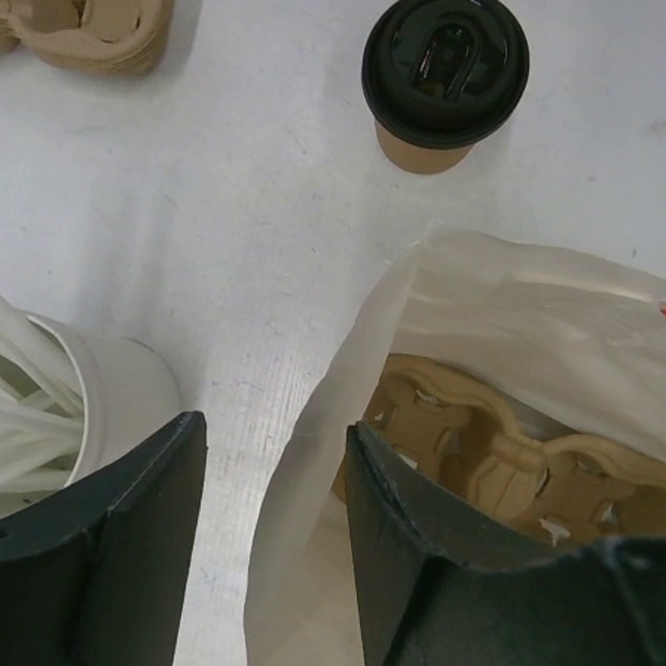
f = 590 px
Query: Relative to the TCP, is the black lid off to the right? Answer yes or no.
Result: yes
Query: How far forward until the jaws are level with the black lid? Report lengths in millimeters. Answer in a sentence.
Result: For the fingertips to be even with the black lid, the arm must advance 233 mm.
